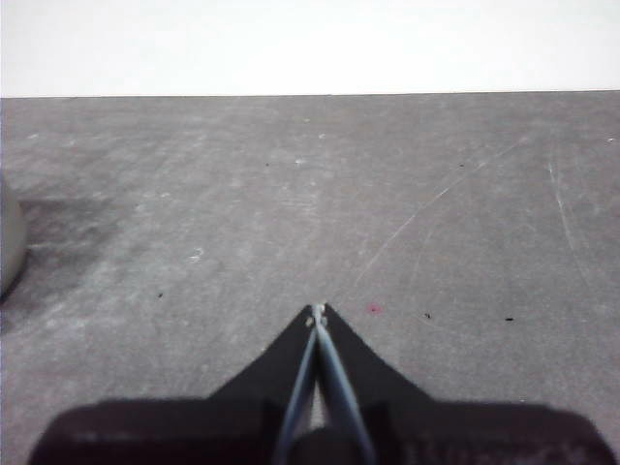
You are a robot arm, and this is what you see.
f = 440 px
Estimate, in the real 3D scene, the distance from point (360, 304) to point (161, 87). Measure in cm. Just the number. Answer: 64.5
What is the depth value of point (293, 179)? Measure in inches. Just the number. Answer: 18.9
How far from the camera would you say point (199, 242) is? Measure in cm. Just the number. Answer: 38.4
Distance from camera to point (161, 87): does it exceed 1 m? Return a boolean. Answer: false
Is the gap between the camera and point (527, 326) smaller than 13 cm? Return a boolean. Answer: false
